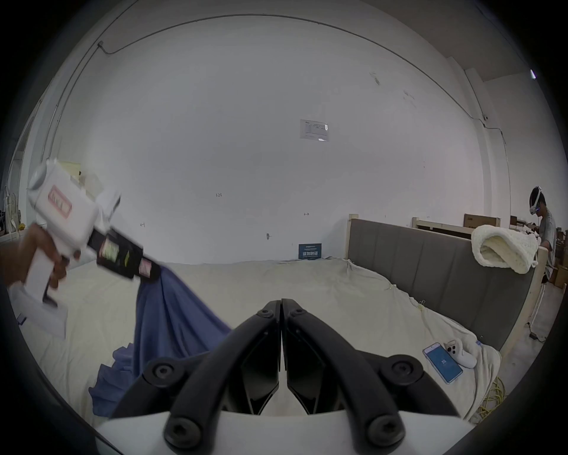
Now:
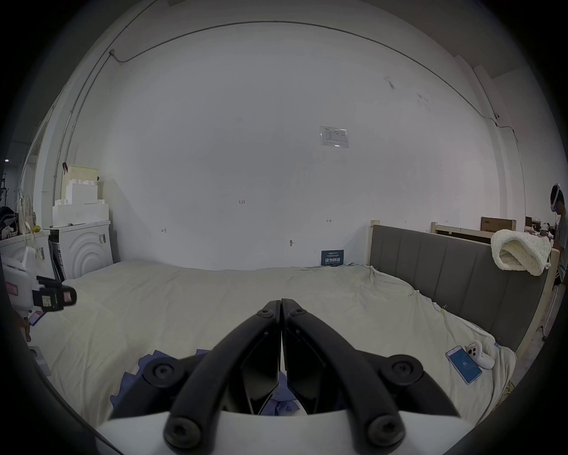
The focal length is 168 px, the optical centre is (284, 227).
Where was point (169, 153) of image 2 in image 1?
[148, 146]
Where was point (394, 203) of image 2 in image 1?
[374, 198]
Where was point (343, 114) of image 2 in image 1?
[324, 108]
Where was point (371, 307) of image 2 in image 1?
[345, 301]
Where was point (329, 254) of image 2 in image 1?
[307, 248]
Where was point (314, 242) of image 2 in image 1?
[291, 236]
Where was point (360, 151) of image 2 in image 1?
[340, 146]
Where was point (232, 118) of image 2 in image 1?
[212, 110]
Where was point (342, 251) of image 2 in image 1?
[319, 245]
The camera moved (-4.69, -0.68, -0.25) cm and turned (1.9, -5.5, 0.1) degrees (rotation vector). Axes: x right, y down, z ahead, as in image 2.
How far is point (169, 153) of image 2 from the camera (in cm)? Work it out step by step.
Same point in image 1: (148, 146)
Lens distortion: too large to triangulate
Depth by eye ≈ 104.2 cm
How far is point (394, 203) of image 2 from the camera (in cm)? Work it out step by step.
Same point in image 1: (374, 198)
Lens distortion: too large to triangulate
Depth by eye ≈ 121.3 cm
